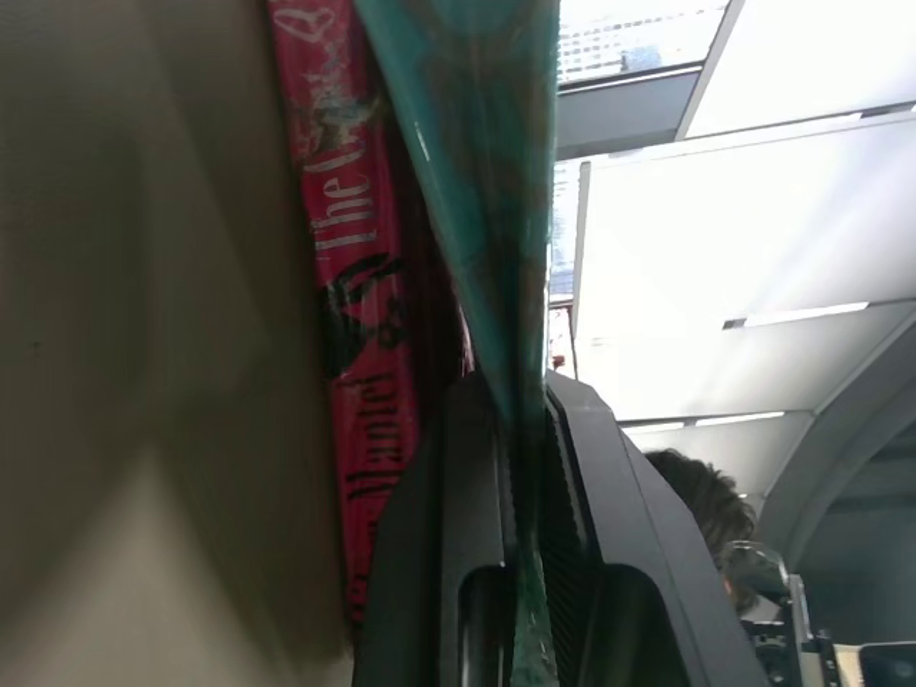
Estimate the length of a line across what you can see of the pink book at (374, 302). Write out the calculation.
Real size ~ 1.5 cm
Endpoints: (324, 309), (405, 299)
Size in pixels = sqrt((405 - 324)**2 + (309 - 299)**2) = 82 px
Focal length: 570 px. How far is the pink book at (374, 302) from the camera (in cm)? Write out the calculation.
Distance from the camera = focal length * real size / size in pixels = 570 * 1.5 / 82 = 10.4 cm
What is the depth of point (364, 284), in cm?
9.8
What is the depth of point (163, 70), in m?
0.078
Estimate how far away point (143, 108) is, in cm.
7.5
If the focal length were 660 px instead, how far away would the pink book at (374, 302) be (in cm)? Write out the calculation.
Distance from the camera = focal length * real size / size in pixels = 660 * 1.5 / 82 = 12.1 cm
